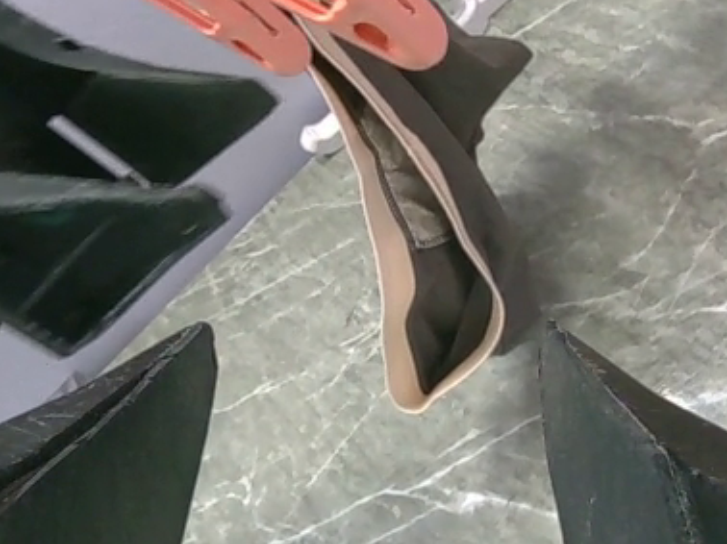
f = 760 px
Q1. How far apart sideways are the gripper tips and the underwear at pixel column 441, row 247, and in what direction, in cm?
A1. 2.7 cm right

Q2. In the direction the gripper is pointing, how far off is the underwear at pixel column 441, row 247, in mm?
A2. 191 mm

